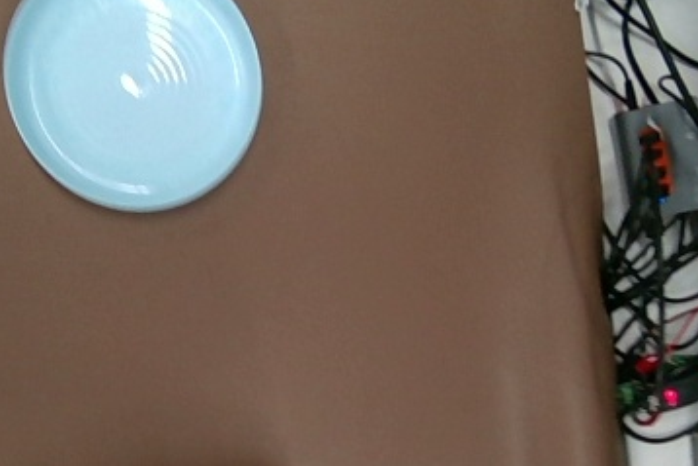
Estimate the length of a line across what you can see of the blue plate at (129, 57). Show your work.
True size ≈ 18.6 cm
Edges: (4, 78), (260, 78)
Apparent size = 260 − 4 = 256 px
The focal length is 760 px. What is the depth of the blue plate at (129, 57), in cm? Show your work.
Distance = focal length × true size ÷ apparent size = 760 × 18.6 ÷ 256 = 55.2 cm
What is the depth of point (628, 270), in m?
0.675
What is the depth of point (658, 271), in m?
0.664
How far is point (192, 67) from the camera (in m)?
0.570
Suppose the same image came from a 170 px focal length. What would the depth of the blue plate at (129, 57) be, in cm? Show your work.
Distance = focal length × true size ÷ apparent size = 170 × 18.6 ÷ 256 = 12.4 cm
